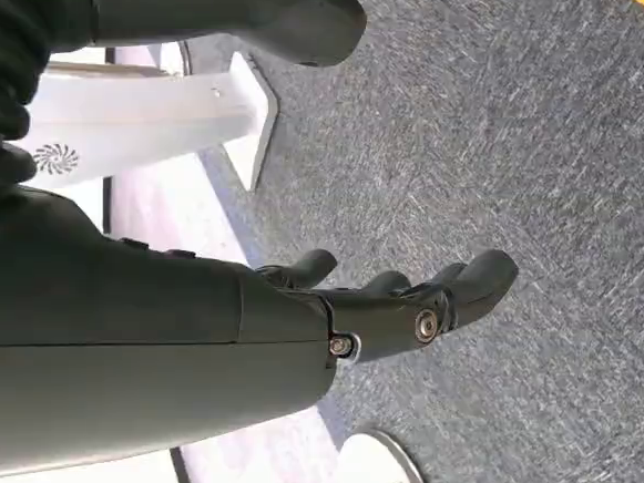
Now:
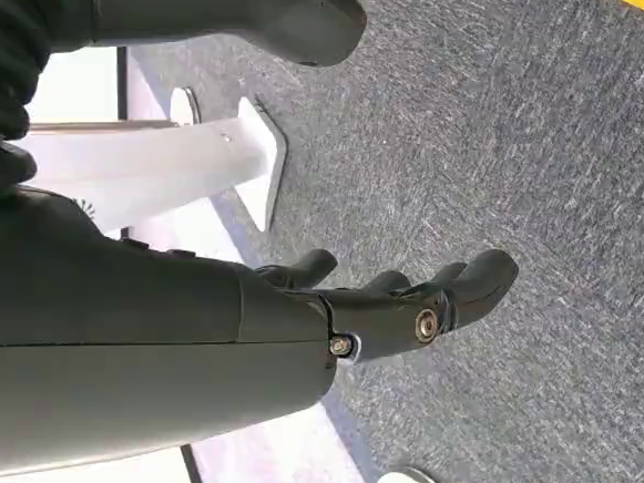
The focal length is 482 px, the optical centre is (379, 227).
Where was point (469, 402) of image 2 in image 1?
[438, 374]
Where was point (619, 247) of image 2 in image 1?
[595, 239]
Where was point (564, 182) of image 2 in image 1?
[550, 170]
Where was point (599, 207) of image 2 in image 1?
[581, 199]
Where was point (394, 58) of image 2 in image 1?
[393, 27]
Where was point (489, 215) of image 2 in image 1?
[474, 196]
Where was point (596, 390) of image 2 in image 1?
[560, 373]
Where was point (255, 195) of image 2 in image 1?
[243, 153]
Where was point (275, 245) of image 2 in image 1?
[260, 205]
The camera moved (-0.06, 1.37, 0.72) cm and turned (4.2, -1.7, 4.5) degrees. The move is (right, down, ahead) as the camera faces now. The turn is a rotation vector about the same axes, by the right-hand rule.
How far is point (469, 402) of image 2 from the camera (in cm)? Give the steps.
Same point in image 1: (438, 374)
Lens distortion: small
Without the rotation = (438, 374) rotated by (-4.2, 1.7, -4.5) degrees = (467, 408)
Parallax in y = 408 - 402 = 6 px, too small to triangulate
Depth ≈ 87.9 cm
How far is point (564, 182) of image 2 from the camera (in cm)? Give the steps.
Same point in image 1: (550, 170)
Lens distortion: small
Without the rotation = (550, 170) rotated by (-4.2, 1.7, -4.5) degrees = (561, 191)
Parallax in y = 191 - 182 = 9 px, too small to triangulate
Depth ≈ 66.7 cm
